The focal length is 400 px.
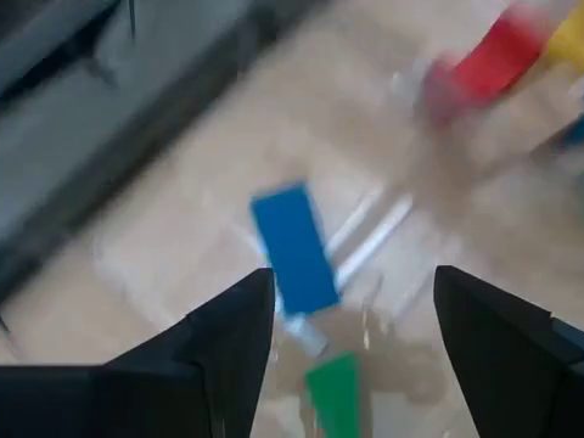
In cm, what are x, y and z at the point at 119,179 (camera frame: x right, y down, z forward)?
(-10.0, -2.3, 23.7)

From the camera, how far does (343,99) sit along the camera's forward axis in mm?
247

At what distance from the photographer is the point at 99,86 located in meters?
0.234

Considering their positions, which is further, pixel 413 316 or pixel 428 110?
pixel 428 110

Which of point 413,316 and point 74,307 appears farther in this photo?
point 74,307

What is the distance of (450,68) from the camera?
0.208 metres

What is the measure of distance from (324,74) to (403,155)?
7.4 centimetres

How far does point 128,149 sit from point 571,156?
0.848 feet

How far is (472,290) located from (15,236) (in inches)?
9.25

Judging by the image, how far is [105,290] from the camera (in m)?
0.228

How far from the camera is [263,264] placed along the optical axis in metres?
0.223

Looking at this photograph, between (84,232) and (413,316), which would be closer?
(413,316)

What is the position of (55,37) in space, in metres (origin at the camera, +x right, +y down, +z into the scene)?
(-0.095, -0.073, 0.165)

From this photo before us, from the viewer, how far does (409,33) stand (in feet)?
0.837

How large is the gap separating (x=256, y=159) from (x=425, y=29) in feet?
0.465

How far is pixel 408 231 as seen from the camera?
0.716ft

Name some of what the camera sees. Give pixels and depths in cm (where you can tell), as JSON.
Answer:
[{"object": "blue block", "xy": [295, 248]}, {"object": "green block", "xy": [333, 392], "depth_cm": 18.2}]

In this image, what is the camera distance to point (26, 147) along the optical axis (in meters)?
0.234
